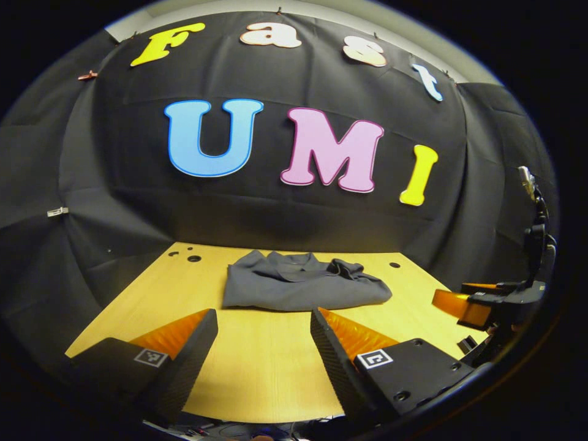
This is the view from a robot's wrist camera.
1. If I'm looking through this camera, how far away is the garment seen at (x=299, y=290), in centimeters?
Approx. 50.2 cm
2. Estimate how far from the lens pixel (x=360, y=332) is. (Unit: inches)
Approx. 4.3 in
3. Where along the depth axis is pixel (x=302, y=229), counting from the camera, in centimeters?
Approx. 76.0 cm
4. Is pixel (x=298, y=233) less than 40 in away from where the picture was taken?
Yes
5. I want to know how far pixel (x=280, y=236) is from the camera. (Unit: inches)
Approx. 30.2 in
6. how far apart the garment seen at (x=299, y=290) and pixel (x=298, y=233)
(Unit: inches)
Approx. 12.1 in
